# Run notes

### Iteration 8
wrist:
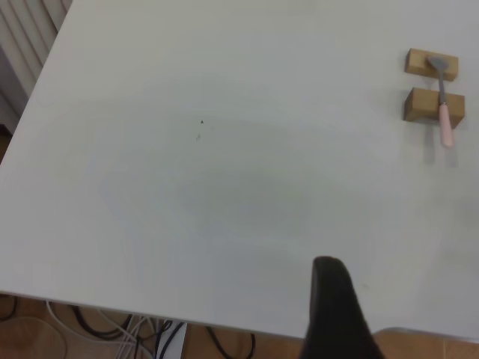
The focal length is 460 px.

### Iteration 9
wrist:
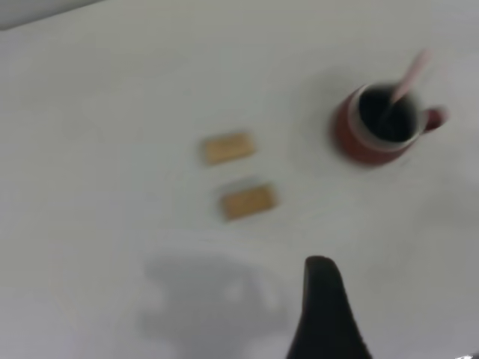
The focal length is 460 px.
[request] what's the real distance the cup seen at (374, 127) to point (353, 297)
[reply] 20.4 centimetres
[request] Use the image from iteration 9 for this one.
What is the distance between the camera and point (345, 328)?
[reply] 9.1 centimetres
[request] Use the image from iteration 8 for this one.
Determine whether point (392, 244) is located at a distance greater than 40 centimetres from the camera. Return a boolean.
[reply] true
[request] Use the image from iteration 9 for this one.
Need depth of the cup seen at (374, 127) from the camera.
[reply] 53.5 centimetres
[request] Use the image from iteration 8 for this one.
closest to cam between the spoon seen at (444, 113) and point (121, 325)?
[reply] the spoon seen at (444, 113)
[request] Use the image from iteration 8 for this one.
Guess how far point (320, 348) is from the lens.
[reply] 8.4 centimetres
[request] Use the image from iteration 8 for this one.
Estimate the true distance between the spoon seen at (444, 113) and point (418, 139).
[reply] 4.4 centimetres
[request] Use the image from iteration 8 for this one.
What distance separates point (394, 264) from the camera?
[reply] 48.5 centimetres
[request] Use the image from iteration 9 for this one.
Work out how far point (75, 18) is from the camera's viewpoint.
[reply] 60.6 centimetres
